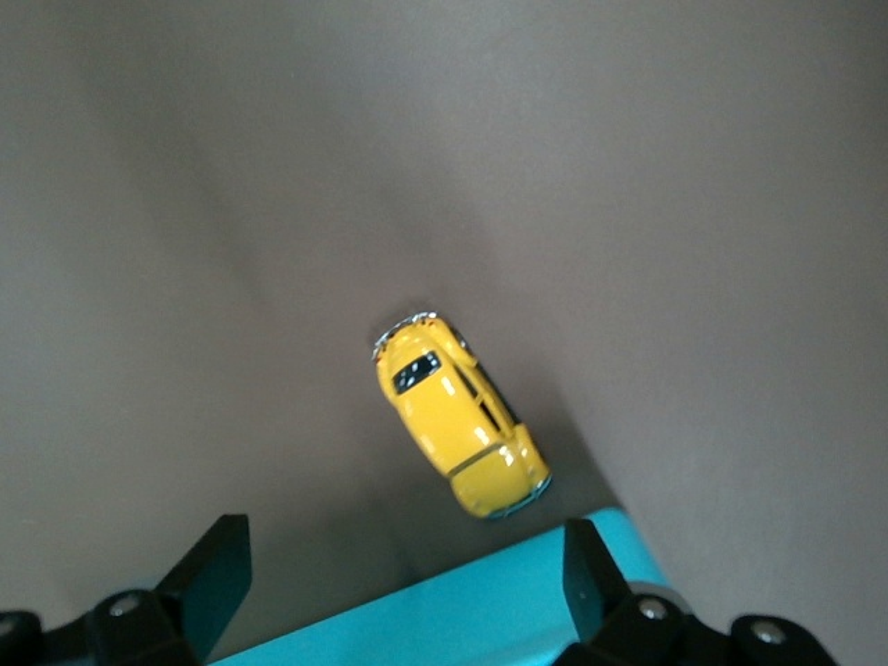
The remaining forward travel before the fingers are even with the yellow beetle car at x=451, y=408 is 87 mm.
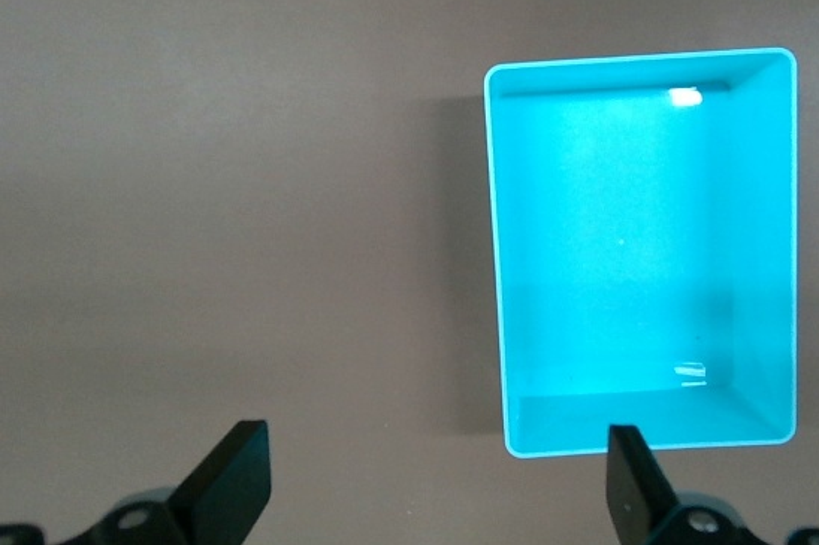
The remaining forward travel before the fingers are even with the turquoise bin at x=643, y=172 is 387 mm.
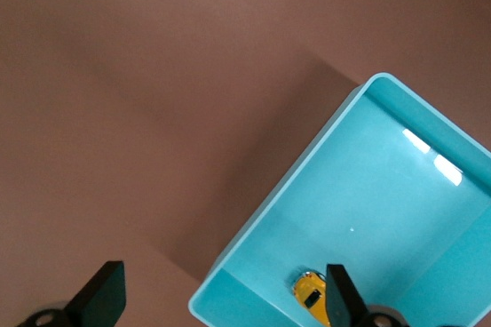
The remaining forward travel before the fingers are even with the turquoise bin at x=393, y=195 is 247 mm.
